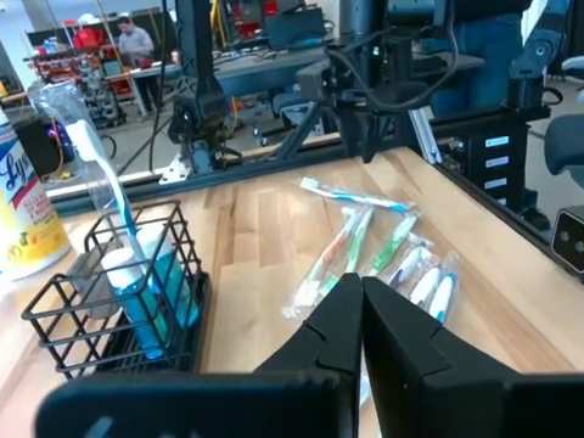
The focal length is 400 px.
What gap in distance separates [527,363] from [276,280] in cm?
24.4

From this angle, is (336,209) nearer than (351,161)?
Yes

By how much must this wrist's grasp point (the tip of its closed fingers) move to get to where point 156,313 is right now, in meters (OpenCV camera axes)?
(-0.115, 0.047, 0.180)

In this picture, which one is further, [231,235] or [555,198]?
[555,198]

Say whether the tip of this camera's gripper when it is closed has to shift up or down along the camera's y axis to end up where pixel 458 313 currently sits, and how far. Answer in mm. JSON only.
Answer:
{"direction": "down", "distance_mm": 61}

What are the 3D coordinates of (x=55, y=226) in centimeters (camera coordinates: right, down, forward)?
(-32.0, 1.1, 56.0)

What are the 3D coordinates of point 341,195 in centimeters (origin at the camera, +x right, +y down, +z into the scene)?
(7.4, -3.5, 58.4)

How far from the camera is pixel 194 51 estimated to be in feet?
1.99

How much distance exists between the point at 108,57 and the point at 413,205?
4888mm

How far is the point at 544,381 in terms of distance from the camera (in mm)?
33

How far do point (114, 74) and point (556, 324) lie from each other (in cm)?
515.6

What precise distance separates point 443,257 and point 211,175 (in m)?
0.45

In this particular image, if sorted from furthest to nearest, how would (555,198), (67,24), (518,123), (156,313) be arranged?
(67,24), (555,198), (518,123), (156,313)

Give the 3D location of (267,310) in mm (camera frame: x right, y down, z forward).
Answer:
(-23, 88, 380)

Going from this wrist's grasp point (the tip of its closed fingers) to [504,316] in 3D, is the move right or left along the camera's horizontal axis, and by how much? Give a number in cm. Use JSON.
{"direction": "right", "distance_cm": 15.7}

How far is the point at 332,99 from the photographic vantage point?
0.48m

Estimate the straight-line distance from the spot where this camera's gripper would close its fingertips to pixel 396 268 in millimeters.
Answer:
304

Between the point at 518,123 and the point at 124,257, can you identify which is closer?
the point at 124,257

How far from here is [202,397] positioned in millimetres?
36

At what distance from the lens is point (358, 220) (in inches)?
19.83

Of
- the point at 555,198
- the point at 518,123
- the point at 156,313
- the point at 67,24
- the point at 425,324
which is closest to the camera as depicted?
the point at 425,324

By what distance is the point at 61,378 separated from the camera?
0.35m

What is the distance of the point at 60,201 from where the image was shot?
2.423 ft

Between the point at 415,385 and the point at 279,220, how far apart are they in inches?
19.44

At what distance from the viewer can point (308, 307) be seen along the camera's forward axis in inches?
14.47

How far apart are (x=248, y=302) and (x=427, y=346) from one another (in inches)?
13.59

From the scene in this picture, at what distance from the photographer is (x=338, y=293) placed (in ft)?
0.30
